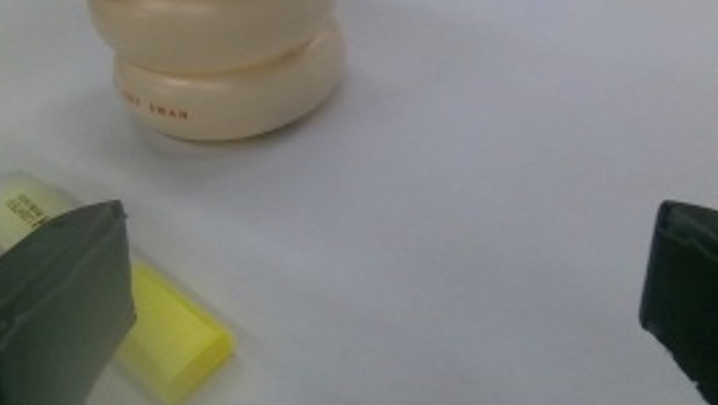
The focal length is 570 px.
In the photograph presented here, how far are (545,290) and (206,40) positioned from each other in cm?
14.0

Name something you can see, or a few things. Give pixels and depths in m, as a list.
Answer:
- highlighter [151, 327]: 0.153 m

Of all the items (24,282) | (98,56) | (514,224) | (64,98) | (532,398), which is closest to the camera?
(24,282)

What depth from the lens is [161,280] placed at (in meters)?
0.17

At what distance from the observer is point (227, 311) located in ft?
0.57

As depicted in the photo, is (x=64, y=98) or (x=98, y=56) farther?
(x=98, y=56)

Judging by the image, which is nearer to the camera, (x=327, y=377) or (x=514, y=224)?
(x=327, y=377)

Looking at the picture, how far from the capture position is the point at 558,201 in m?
0.20

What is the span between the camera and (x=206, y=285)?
18.0 centimetres

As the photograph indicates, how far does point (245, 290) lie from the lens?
178 mm

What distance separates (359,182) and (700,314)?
0.480 feet

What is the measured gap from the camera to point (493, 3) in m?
0.32

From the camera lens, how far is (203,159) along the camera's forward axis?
9.00 inches

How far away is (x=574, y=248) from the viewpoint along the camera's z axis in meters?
0.19

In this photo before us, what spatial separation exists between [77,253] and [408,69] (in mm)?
217

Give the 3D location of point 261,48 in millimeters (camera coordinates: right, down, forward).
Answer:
(-36, -57, 207)

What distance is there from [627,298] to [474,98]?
0.369 feet

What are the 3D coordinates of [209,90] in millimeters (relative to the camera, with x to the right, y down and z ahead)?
(-57, -42, 212)
